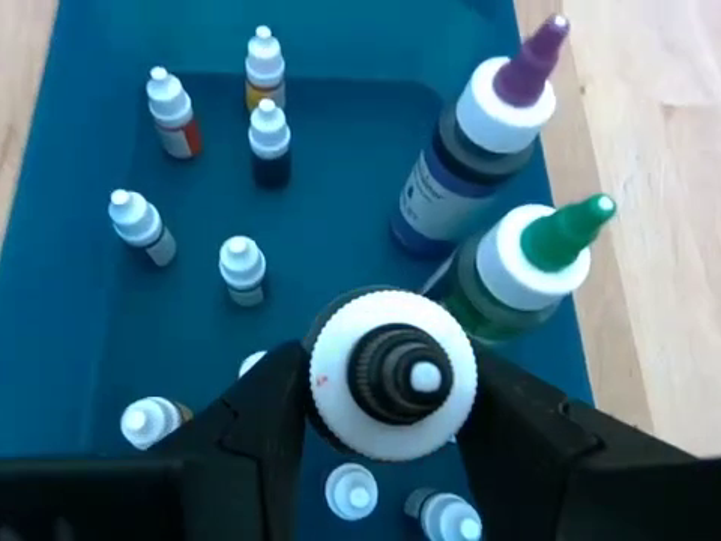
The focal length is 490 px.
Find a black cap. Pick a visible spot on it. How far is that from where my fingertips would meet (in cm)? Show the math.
Where the fingertips would meet: at (375, 355), depth ≈ 10.9 cm
Black cap: at (395, 353), depth ≈ 7.0 cm
Ahead = object depth - fingertip depth = 7.0 - 10.9 = -3.9 cm
Right of the fingertips ≈ -0.1 cm
Down from the fingertips ≈ -0.7 cm
Distance = sqrt(ahead^2 + right^2 + down^2) = sqrt((-3.9)^2 + (-0.1)^2 + (-0.7)^2) = 4.0 cm
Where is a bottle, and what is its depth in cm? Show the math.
Location: (479, 149)
Edges: (449, 106), (524, 164)
Apparent span = sqrt((524 - 449)^2 + (164 - 106)^2) = 95 px
Physical span ≈ 3.2 cm
Depth = focal length * physical span / apparent span = 490 * 3.2 / 95 = 16.5 cm
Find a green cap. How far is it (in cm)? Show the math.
Location: (559, 233)
Edges: (525, 256), (614, 212)
Apparent span = sqrt((614 - 525)^2 + (256 - 212)^2) = 99 px
Physical span ≈ 2.4 cm
Depth = focal length * physical span / apparent span = 490 * 2.4 / 99 = 11.9 cm
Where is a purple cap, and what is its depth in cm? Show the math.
Location: (518, 80)
Edges: (518, 51), (552, 68)
Apparent span = sqrt((552 - 518)^2 + (68 - 51)^2) = 38 px
Physical span ≈ 1.0 cm
Depth = focal length * physical span / apparent span = 490 * 1.0 / 38 = 12.9 cm
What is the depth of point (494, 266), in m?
0.135
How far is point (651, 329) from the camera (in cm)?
23.1
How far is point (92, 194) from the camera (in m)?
0.200
